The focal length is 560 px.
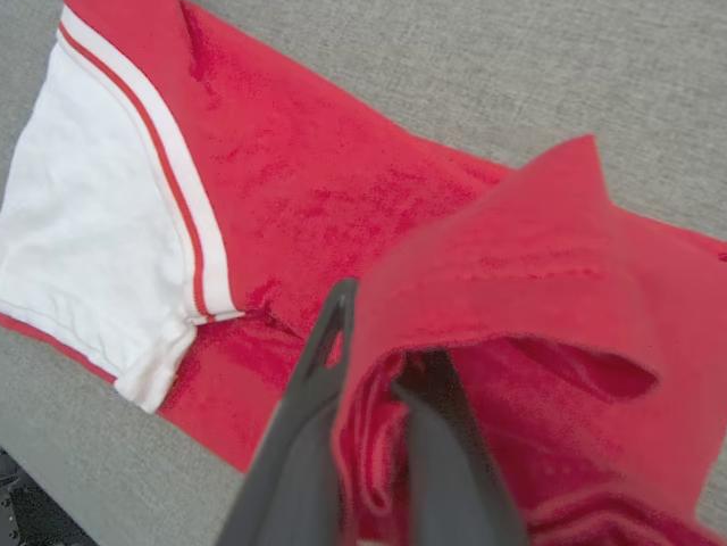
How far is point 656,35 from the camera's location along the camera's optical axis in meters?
0.187

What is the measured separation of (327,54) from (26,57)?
196mm

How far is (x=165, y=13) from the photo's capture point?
0.753 feet

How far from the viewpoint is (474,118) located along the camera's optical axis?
7.99 inches

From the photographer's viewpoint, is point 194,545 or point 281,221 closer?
point 281,221

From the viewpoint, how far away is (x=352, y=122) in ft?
0.677

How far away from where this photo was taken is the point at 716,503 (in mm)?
159

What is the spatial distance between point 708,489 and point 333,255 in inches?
5.18

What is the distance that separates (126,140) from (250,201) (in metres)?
0.068

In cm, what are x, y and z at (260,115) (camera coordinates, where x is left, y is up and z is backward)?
(4.1, 6.2, -21.8)

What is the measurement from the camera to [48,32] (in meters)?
0.303

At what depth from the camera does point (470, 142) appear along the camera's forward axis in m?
0.201

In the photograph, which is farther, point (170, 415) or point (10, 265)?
point (10, 265)

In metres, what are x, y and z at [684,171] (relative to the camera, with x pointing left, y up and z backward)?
(-0.101, 0.032, -0.176)

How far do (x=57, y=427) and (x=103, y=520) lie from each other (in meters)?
0.050

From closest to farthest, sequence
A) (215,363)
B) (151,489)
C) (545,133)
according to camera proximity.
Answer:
1. (545,133)
2. (215,363)
3. (151,489)

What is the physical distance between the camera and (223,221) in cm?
21.2

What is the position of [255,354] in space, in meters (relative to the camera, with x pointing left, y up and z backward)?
(0.041, -0.030, -0.210)

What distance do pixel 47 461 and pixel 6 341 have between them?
67 millimetres

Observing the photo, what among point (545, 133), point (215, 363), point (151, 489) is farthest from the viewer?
point (151, 489)

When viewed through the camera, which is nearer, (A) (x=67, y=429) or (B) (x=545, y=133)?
(B) (x=545, y=133)

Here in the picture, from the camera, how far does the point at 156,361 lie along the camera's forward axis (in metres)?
0.217

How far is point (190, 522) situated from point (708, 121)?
0.787ft
